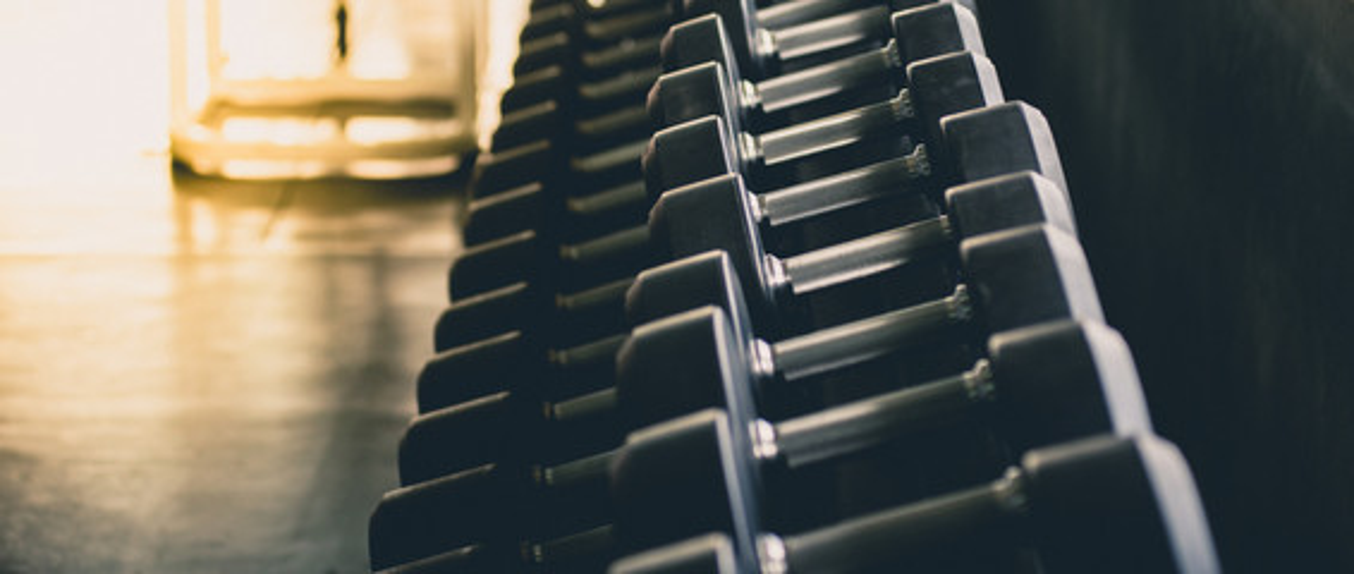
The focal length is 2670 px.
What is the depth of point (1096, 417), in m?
1.186
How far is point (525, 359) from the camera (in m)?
1.742
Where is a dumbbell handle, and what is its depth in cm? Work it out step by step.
Pixel: (874, 419)
Edges: (754, 450), (993, 386)
Size in the image = sqrt((993 - 754)**2 + (450 - 386)**2) = 247 px
Physical size ~ 12.5 cm
Distance = focal length * physical size / size in the image = 2670 * 12.5 / 247 = 135.1 cm
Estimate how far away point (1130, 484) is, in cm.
111.0
